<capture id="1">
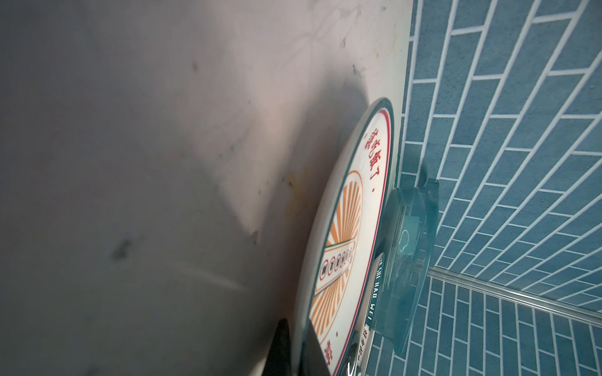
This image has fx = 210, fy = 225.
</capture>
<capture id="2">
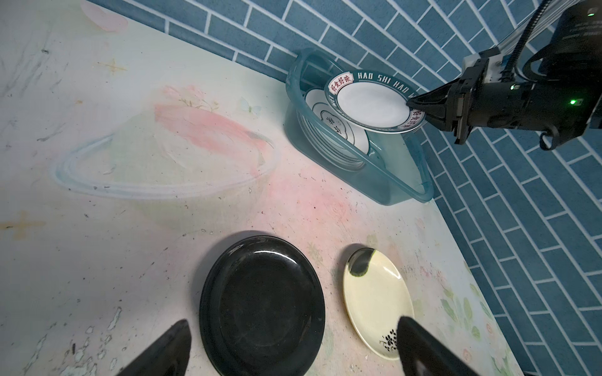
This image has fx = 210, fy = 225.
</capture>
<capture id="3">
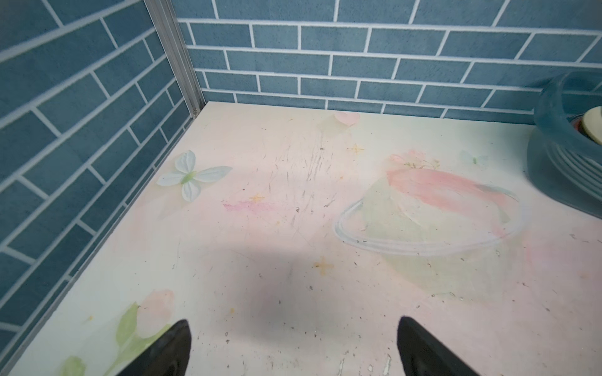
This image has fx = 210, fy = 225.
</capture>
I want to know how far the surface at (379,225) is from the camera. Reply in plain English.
28.6 cm from the camera.
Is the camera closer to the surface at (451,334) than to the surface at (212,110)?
yep
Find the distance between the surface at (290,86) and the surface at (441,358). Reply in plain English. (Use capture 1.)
That's roughly 96.2 cm.
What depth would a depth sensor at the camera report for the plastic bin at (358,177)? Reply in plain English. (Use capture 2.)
It's about 43.6 cm away.
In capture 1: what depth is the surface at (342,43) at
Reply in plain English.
The camera is 10.4 cm from the surface at (342,43).
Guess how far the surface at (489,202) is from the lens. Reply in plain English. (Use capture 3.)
30.3 cm or so.
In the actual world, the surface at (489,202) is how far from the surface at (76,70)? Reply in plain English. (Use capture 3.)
Straight line: 60.1 cm.
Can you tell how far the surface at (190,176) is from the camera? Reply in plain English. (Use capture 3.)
It's about 35.1 cm away.
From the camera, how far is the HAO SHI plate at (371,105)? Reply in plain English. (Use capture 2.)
Somewhere near 39.1 cm.
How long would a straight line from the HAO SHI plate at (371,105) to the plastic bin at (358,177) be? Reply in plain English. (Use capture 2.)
Just about 12.8 cm.
